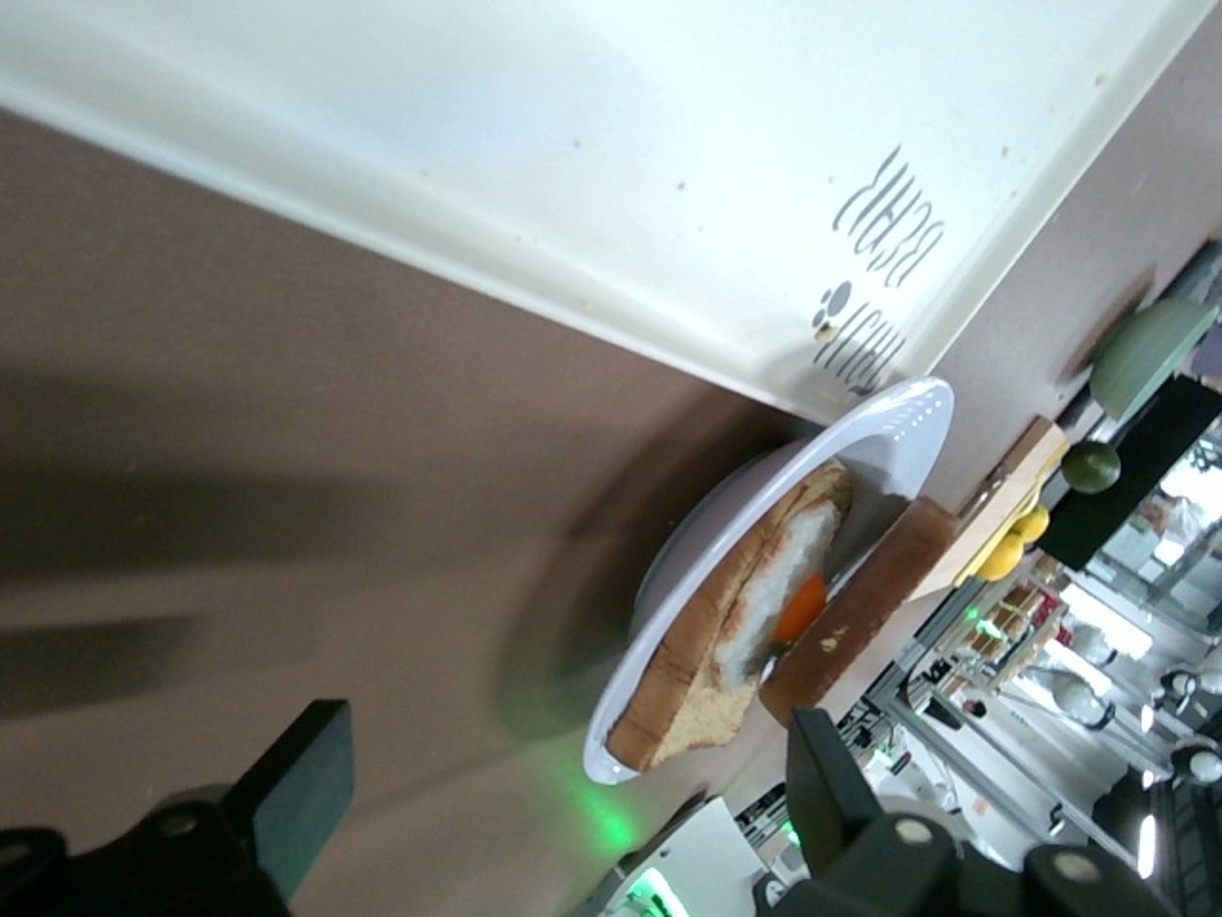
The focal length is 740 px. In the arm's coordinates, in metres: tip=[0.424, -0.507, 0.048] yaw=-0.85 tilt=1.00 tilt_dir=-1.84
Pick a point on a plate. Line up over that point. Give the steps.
Plate: at (909, 434)
Going straight down, the gripper lands at: (428, 576)
Gap right in the image ≈ 0.202 m
Gap up in the image ≈ -0.066 m, ignoring height (the point only appears above the landing spot because of the viewpoint)
Image right, in the arm's axes = (cos(yaw), sin(yaw)) = (cos(-0.85), sin(-0.85)) = (0.660, -0.751)
Image up, in the arm's axes = (-sin(yaw), cos(yaw)) = (0.751, 0.660)
Move = gap right × image right + gap up × image up = 0.202 × (0.660, -0.751) + (-0.066) × (0.751, 0.660) = (0.084, -0.195) m
Goal = tip + move = (0.424, -0.507) + (0.084, -0.195) = (0.508, -0.702) m
Length of the move = √(0.084² + (-0.195)²) = 0.212 m
Lined up before the move (within 0.02 m)? 0.212 ≥ 0.02, so no
